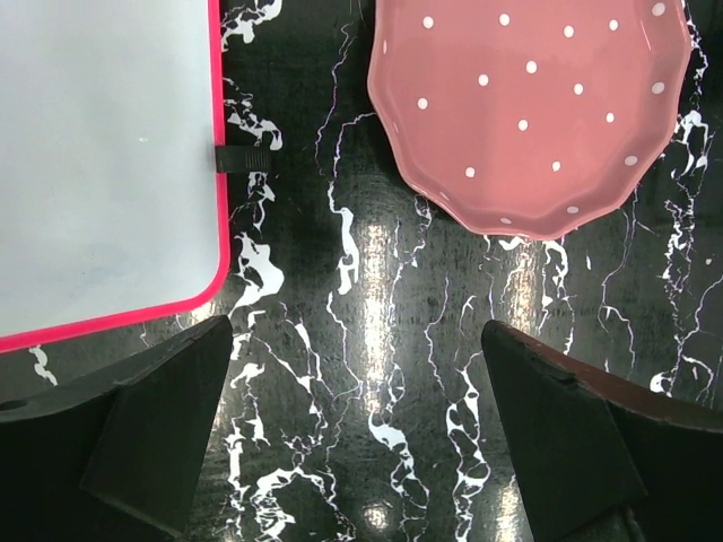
the spot at 323,31 camera range ... 23.9 centimetres
camera-to-pink plate located at 531,102 distance ... 26.1 centimetres
the spot at 259,67 depth (from camera) ... 23.6 centimetres
additional distance the spot at 115,355 beyond the spot at 577,496 ... 16.3 centimetres
farther target (the spot at 491,286, the spot at 173,256) ... The spot at 491,286
distance between the pink plate located at 531,102 and the spot at 323,31 ... 12.8 centimetres
the spot at 94,217 distance from lens ... 17.4 centimetres
